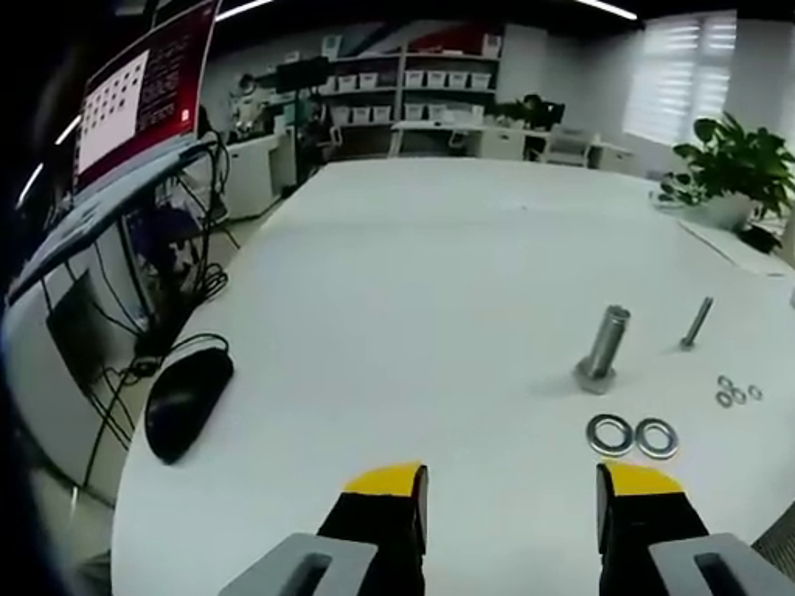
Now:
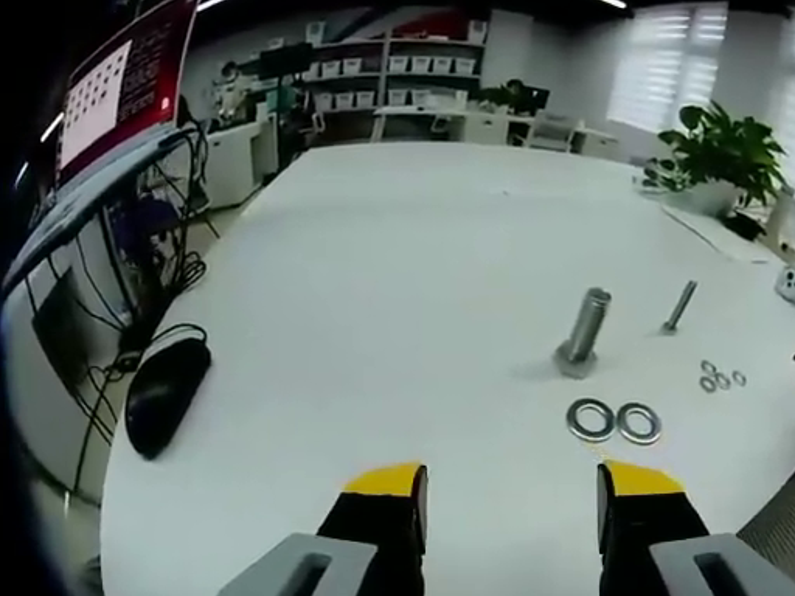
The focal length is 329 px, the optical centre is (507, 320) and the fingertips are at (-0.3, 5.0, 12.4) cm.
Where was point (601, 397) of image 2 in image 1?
[619, 412]
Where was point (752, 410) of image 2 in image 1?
[767, 424]
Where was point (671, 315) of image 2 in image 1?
[688, 331]
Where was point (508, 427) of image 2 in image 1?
[526, 441]
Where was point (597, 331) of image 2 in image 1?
[616, 348]
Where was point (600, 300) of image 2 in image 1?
[619, 317]
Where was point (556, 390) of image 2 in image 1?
[576, 406]
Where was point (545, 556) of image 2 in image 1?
[550, 565]
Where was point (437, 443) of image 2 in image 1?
[447, 452]
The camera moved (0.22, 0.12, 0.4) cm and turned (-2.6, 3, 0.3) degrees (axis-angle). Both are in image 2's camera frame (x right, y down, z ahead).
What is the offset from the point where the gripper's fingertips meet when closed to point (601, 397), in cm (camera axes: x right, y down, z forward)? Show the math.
Match in image 1: (619, 412)
Lens distortion: small
With the camera's turn undone = (619, 412) rotated by (2.6, -3, -0.3) degrees = (599, 394)
Shift in y = 394 − 397 = -3 px, too small to triangulate
Estimated depth ≈ 23.7 cm
Right of the camera ≈ 7.1 cm
Down from the camera ≈ 5.8 cm
From the fingertips = (right, down, depth) − fingertips = (7.1, 5.8, 23.7) − (-0.3, 5.0, 12.4) = (7.4, 0.8, 11.3) cm
Is that point where the fingertips would close? no
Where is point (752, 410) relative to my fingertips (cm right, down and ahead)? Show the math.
Match in image 1: (767, 424)
Lens distortion: too large to triangulate
Estimated depth ≈ 24.0 cm
Right of the camera ≈ 23.3 cm
Down from the camera ≈ 8.6 cm
From the fingertips = (right, down, depth) − fingertips = (23.3, 8.6, 24.0) − (-0.3, 5.0, 12.4) = (23.6, 3.6, 11.6) cm
Is that point where the fingertips would close? no
